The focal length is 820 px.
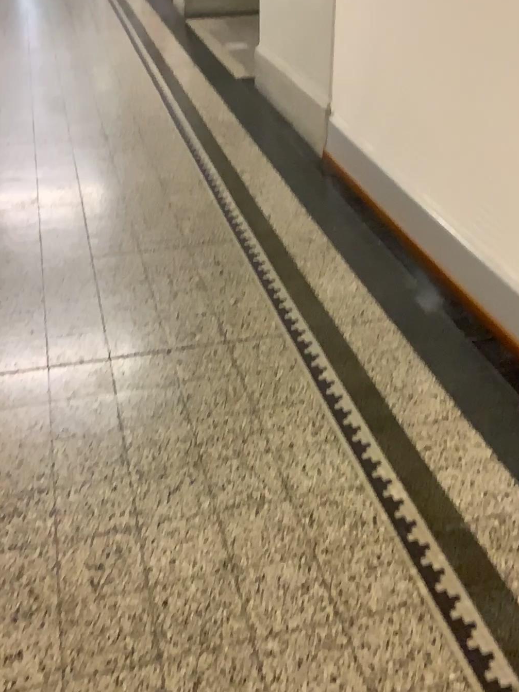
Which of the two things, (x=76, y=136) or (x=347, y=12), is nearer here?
(x=347, y=12)

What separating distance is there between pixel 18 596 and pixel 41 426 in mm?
649

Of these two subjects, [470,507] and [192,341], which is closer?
[470,507]

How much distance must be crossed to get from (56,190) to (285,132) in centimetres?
146

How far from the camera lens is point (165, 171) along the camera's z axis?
4.30m

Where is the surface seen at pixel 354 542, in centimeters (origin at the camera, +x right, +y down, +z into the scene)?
(24, 49, 205)

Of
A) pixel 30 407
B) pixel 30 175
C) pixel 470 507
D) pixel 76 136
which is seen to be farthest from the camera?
pixel 76 136

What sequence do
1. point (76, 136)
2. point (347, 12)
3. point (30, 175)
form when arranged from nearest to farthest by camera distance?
point (347, 12)
point (30, 175)
point (76, 136)

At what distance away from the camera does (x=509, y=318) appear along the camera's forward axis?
2.73m

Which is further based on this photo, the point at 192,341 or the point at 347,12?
the point at 347,12

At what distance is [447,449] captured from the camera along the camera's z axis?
2.35 metres

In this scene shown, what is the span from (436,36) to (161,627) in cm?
233

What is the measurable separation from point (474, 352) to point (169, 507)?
48.3 inches

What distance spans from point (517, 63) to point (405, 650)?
1.79m

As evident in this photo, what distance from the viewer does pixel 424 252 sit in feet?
11.1

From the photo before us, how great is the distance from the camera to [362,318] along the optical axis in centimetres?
298

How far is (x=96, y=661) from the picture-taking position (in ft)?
5.78

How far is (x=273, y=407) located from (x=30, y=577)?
891mm

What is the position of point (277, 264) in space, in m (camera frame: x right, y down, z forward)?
(0.07, -0.34, 3.36)

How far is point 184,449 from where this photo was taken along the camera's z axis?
236 centimetres

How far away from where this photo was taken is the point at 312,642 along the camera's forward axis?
1.80 meters

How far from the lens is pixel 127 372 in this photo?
2.70 m

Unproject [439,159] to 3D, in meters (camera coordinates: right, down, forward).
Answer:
(0.70, -0.72, 3.19)
